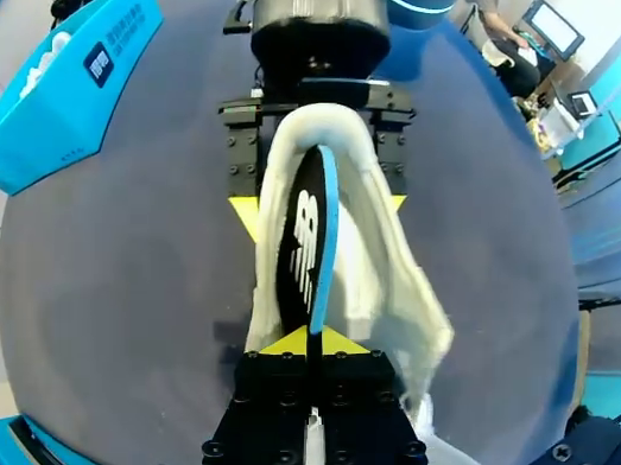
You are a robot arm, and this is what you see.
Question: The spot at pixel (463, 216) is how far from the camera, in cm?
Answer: 22.2

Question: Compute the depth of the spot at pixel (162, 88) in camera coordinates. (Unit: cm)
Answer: 25.1

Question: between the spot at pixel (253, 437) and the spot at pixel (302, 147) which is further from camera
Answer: spot at pixel (302, 147)

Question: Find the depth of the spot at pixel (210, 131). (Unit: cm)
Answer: 23.3

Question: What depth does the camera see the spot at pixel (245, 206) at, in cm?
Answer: 16.6

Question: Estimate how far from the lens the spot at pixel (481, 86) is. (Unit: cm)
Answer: 28.8

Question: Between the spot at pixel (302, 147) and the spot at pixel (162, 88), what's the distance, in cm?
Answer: 28.4

